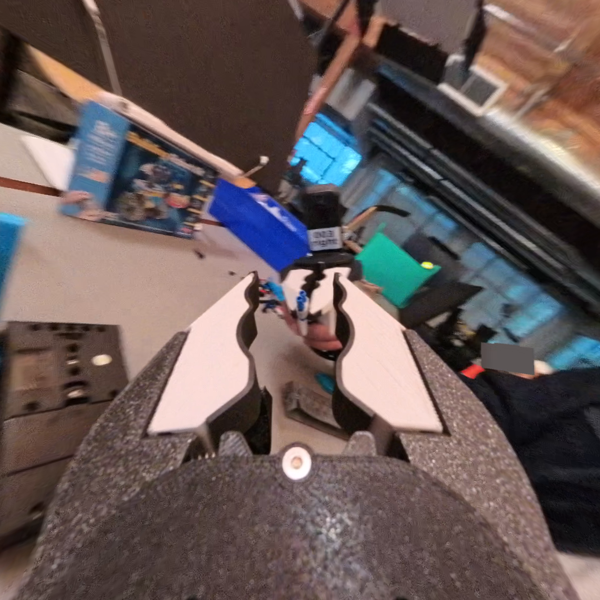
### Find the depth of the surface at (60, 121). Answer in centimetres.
188.0 cm

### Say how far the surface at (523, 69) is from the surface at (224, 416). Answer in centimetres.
451.6 cm

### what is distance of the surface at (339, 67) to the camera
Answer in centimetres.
359.5 cm

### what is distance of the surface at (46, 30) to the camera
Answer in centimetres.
22.6 cm

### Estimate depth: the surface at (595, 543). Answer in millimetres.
276 mm

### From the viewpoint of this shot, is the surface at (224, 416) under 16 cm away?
Yep

